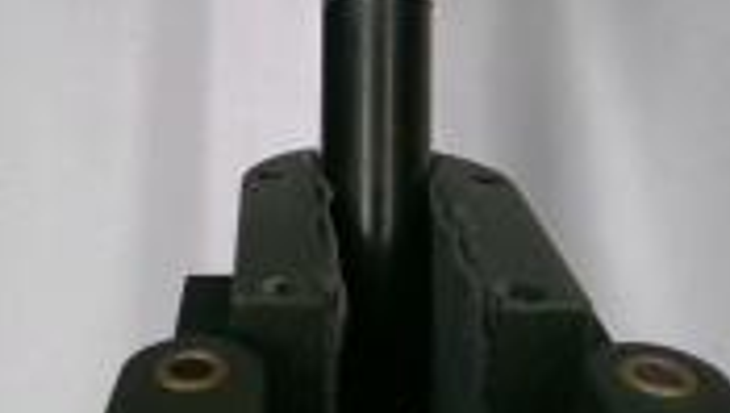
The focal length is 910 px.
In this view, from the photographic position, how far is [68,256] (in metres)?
0.179

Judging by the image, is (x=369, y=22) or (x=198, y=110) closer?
(x=369, y=22)

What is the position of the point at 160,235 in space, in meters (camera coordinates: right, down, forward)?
(-0.042, 0.006, 0.181)

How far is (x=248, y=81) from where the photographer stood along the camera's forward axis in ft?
0.635

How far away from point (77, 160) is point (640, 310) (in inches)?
4.57

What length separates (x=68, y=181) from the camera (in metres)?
0.184

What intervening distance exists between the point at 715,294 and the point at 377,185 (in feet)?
0.362

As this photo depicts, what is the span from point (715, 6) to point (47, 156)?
147 mm

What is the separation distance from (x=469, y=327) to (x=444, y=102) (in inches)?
4.74

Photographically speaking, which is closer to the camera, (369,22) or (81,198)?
(369,22)

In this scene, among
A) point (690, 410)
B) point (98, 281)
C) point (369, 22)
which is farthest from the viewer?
point (98, 281)

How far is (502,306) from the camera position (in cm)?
7.2

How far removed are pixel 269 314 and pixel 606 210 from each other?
0.411 feet

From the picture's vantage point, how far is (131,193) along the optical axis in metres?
0.184

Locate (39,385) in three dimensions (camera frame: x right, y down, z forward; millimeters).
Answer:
(-63, 34, 170)

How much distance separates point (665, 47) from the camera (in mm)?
198

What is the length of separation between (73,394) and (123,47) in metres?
0.075

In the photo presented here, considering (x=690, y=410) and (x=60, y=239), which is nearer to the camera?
(x=690, y=410)

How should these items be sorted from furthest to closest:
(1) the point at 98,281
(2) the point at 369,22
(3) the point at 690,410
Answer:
(1) the point at 98,281 → (2) the point at 369,22 → (3) the point at 690,410

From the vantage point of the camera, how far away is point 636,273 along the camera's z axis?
0.593 ft

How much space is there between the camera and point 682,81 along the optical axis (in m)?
0.195

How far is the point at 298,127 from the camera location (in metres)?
0.190

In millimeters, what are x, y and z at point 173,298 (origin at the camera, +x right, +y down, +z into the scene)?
(-38, 18, 177)
